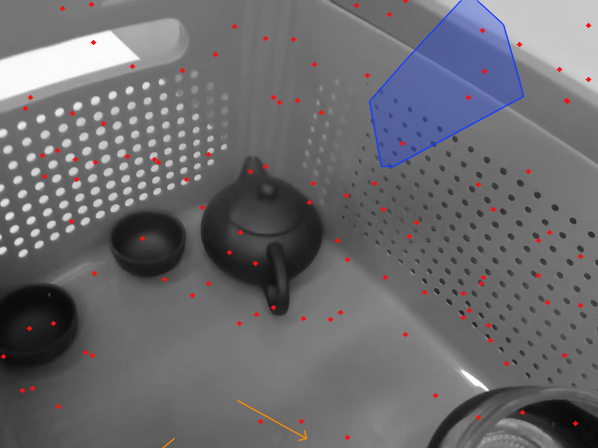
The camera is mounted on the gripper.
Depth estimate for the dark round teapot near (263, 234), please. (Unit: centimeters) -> 35.7
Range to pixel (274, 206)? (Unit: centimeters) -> 36.7
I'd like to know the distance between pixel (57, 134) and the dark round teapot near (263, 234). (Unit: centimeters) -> 13.0
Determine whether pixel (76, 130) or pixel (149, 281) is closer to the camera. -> pixel (76, 130)
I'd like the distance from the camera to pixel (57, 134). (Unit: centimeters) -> 29.8
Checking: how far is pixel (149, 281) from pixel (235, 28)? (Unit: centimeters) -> 16.8
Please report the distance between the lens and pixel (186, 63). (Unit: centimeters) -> 32.2
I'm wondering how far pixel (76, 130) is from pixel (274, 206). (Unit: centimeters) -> 12.5
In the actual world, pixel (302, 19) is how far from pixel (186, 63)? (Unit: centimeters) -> 7.2
